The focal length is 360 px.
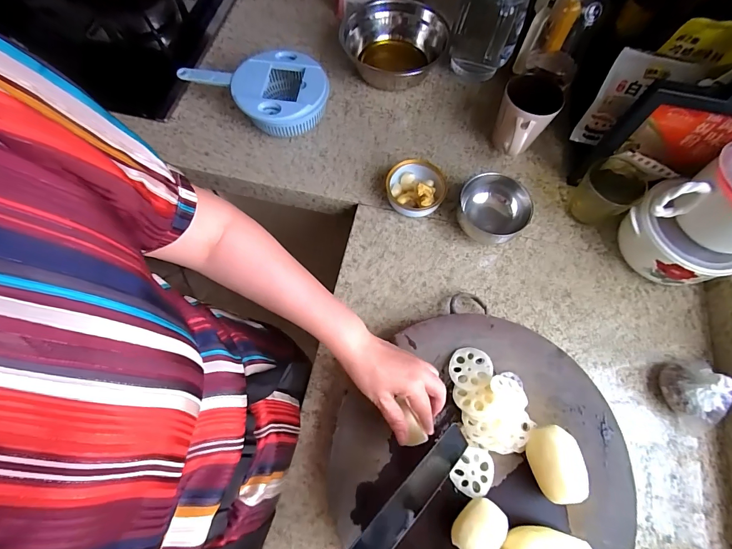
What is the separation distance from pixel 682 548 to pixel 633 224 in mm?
423

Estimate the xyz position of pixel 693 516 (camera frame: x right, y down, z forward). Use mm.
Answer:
(416, 308, 454)

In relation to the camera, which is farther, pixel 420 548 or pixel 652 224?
pixel 652 224

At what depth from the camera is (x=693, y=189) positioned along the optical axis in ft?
1.469

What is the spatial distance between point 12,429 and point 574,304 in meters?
0.627

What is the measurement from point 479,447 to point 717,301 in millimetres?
447

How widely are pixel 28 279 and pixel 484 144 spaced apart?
0.689 meters

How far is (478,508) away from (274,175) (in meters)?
0.575

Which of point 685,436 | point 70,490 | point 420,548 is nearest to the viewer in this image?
point 70,490

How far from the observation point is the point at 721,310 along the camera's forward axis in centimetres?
53.1

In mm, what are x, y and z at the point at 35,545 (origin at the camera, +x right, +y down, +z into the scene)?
(-132, 108, 142)

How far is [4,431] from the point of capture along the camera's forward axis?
5.87 inches

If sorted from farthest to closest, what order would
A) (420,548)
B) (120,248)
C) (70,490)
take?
1. (420,548)
2. (120,248)
3. (70,490)

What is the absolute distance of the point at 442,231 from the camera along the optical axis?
602 mm

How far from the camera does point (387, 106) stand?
2.280 feet

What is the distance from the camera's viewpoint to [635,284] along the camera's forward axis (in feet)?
1.877

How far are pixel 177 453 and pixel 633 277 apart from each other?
0.663 meters

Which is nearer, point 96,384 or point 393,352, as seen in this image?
point 96,384

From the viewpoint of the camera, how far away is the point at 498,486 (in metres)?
0.429

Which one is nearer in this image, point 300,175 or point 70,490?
point 70,490

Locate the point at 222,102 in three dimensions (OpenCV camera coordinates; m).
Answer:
(-0.282, -0.338, 0.699)

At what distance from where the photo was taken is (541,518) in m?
0.412

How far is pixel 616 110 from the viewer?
599 mm
